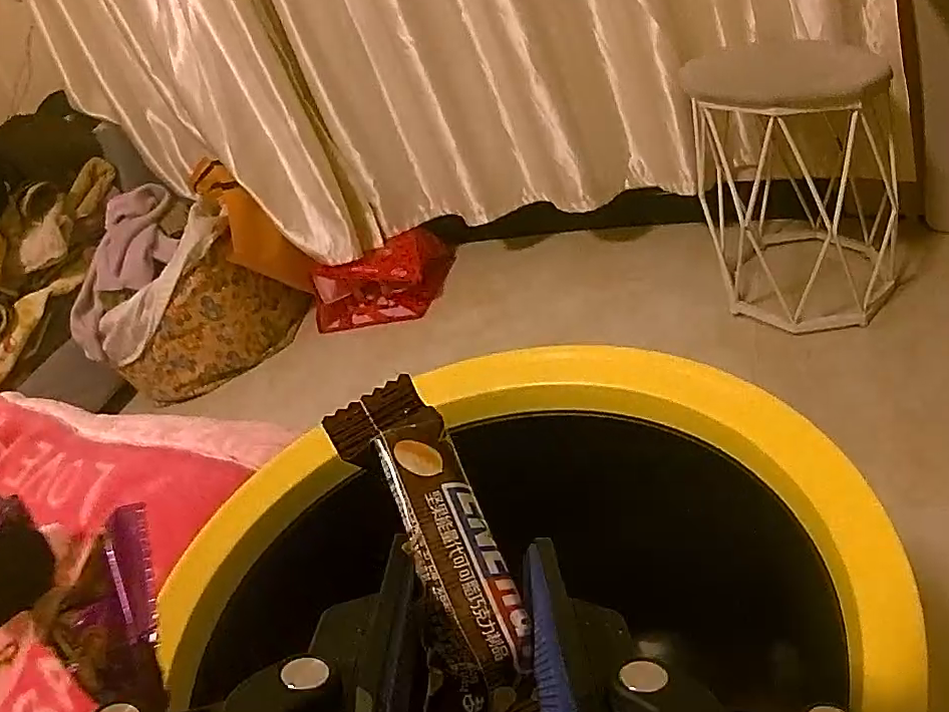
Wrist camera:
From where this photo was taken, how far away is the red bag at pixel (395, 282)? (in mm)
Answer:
1471 millimetres
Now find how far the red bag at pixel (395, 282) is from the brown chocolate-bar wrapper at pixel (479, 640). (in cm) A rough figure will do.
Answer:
142 centimetres
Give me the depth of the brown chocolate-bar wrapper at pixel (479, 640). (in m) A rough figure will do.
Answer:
0.10 metres
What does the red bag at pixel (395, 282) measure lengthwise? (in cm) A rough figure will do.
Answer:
35 centimetres
